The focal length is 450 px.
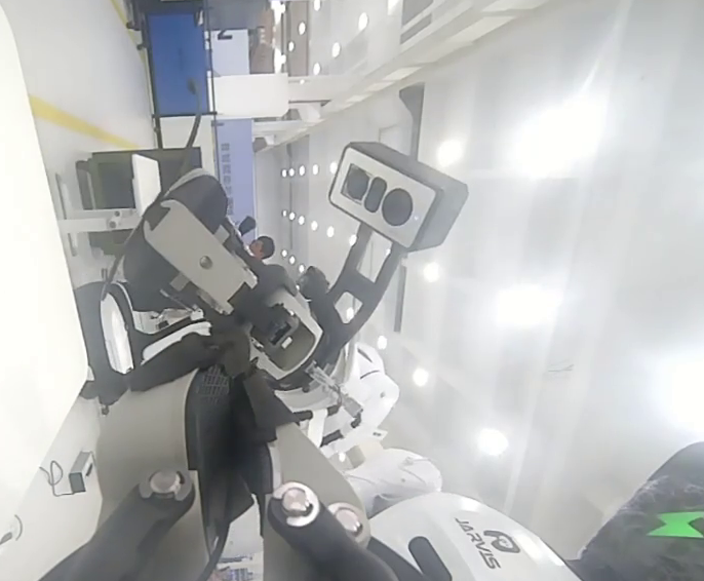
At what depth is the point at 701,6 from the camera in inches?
171.86

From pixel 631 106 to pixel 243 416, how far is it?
5222 mm

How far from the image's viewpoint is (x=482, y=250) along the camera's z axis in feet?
18.433

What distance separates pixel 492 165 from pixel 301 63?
2934 millimetres

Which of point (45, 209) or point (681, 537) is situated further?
point (45, 209)

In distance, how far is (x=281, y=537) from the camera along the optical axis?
0.076 metres

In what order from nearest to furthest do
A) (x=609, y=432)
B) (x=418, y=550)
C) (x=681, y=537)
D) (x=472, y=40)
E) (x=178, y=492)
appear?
(x=178, y=492), (x=418, y=550), (x=681, y=537), (x=609, y=432), (x=472, y=40)

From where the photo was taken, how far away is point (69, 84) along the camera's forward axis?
301.8 centimetres

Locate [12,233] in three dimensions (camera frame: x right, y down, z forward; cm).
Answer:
(-46.8, -8.3, 57.0)

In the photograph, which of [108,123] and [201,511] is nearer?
[201,511]

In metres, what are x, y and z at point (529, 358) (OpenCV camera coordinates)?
(1.684, 0.765, 5.113)

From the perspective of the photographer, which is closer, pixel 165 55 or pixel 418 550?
pixel 418 550

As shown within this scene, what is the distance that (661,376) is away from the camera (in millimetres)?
4301

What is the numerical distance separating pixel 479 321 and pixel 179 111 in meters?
4.421

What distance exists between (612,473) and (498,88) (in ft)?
12.738

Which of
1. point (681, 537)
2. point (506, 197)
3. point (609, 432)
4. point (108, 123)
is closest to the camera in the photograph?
point (681, 537)

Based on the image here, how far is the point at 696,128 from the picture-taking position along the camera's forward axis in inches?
169.92

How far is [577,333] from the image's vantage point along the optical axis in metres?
4.829

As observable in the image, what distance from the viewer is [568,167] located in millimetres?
5028

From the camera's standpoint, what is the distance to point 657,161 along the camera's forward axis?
449.9 centimetres

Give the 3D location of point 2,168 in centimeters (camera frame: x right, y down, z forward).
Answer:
(-47.2, -16.7, 57.1)

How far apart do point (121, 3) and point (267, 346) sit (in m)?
6.097

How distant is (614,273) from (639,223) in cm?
41.2
